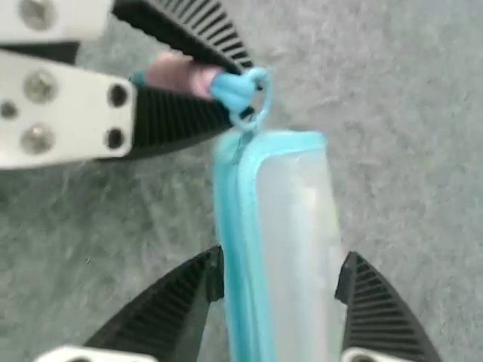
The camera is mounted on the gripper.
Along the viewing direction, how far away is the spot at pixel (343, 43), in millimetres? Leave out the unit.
268
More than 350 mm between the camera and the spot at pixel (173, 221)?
no
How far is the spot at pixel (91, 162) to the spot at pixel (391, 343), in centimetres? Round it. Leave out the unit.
18
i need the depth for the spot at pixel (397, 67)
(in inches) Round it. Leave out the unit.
12
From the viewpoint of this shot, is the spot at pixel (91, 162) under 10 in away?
yes
